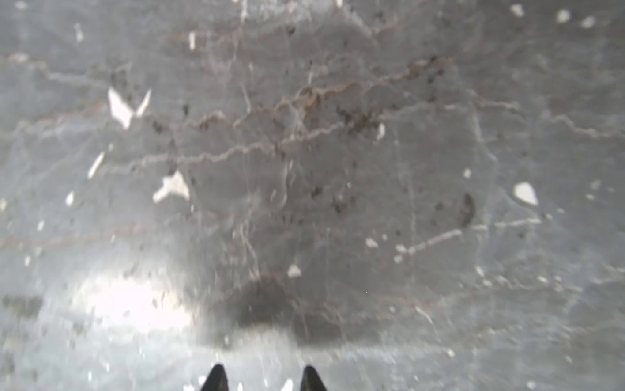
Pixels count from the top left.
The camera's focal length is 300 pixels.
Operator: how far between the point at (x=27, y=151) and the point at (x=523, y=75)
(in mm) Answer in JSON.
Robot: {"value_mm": 145}
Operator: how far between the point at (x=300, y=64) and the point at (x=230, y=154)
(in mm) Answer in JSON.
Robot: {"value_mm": 31}
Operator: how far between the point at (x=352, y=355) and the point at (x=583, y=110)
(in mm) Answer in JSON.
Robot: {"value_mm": 103}
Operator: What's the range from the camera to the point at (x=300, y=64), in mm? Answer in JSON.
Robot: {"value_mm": 85}
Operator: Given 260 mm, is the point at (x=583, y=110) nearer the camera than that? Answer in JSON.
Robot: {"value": true}
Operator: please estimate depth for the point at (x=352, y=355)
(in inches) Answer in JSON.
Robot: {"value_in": 4.4}
